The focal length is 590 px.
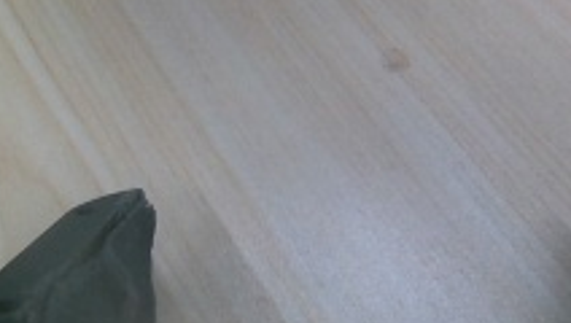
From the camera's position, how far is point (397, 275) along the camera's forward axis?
0.337 feet

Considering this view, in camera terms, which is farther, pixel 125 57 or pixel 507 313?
pixel 125 57

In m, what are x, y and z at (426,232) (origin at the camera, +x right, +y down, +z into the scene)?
(0.026, 0.013, 0.106)

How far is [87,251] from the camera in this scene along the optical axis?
7.3 centimetres

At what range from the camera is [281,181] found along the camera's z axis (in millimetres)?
114

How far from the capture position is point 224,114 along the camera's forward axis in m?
0.123

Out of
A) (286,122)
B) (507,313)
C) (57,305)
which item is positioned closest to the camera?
(57,305)

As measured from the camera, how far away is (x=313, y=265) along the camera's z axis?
0.344ft

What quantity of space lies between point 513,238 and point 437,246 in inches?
0.55

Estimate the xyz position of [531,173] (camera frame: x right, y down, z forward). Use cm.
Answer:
(4.8, 0.2, 11.0)

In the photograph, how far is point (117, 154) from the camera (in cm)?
12.0

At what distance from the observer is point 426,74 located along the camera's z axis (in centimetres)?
12.4

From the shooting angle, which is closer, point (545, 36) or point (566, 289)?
point (566, 289)

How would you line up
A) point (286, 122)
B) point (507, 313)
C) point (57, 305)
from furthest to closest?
point (286, 122) → point (507, 313) → point (57, 305)

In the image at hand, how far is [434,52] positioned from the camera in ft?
0.415

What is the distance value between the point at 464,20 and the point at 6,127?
10.1 centimetres

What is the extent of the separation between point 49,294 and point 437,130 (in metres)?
0.080

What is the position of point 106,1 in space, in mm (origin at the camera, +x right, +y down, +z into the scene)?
(-41, -37, 141)

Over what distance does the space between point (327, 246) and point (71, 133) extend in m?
0.058

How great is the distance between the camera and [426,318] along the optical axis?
0.098 meters

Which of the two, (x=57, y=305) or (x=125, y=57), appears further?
(x=125, y=57)

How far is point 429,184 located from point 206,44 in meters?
0.058

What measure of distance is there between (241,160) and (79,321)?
53 mm
